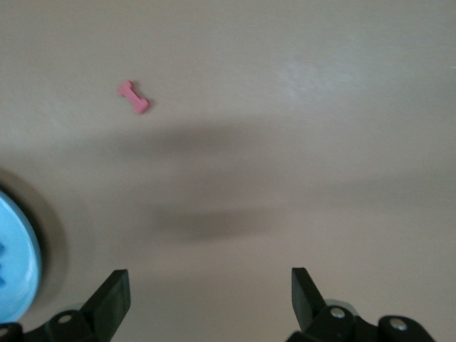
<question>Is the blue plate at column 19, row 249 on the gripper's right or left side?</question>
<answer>left</answer>
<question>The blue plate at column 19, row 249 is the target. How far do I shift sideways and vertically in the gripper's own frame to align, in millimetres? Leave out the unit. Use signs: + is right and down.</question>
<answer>[-220, 41]</answer>
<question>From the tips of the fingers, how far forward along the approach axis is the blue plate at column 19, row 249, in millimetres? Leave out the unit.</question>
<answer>136</answer>
